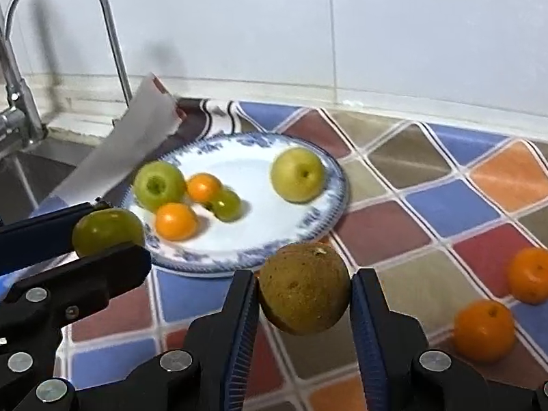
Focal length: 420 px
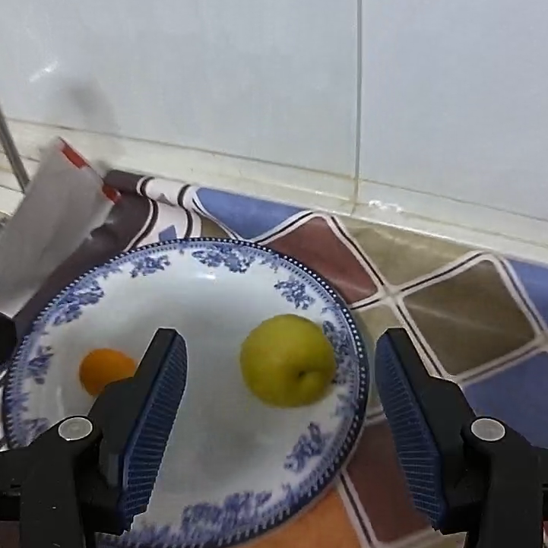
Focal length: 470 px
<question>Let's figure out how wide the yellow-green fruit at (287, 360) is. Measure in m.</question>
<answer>Maybe 0.049 m.</answer>
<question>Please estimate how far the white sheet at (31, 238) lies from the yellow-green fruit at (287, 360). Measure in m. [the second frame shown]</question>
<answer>Somewhere around 0.217 m.</answer>
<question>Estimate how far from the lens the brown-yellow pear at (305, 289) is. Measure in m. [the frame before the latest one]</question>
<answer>About 0.109 m from the camera.</answer>
